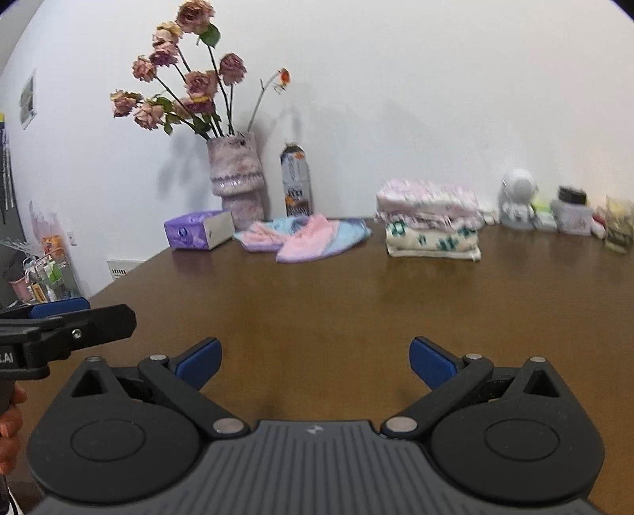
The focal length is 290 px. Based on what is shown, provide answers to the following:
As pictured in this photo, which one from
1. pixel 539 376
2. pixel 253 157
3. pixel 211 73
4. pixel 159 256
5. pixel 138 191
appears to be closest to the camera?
pixel 539 376

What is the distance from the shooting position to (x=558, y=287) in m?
0.320

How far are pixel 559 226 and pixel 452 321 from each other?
467 millimetres

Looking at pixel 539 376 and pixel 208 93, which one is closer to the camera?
pixel 539 376

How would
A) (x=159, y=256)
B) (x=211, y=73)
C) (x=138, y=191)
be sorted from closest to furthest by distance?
(x=211, y=73)
(x=159, y=256)
(x=138, y=191)

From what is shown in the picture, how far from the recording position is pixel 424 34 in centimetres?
48.2

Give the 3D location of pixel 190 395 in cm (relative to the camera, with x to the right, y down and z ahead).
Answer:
(-3.2, 3.2, 6.5)

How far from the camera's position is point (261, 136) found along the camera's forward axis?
2.338 feet

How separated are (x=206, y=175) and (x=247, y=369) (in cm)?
71.0

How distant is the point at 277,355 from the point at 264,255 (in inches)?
11.16

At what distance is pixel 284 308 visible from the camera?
36.8 centimetres

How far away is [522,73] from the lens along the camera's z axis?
1.445 ft

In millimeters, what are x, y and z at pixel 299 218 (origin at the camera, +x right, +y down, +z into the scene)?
(-34, -96, 573)

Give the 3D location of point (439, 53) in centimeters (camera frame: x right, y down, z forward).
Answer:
(27.5, -48.3, 49.3)

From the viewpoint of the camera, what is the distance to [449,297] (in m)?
0.344

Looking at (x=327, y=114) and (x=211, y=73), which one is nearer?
(x=211, y=73)

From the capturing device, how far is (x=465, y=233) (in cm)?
42.3

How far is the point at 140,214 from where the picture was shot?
3.190 ft

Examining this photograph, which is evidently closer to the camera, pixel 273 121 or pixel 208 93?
pixel 208 93

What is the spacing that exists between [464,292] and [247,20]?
32.37 inches

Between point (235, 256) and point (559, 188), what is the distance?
2.503 feet

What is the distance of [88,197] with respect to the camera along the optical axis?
41.13 inches

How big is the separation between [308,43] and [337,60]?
0.294 ft
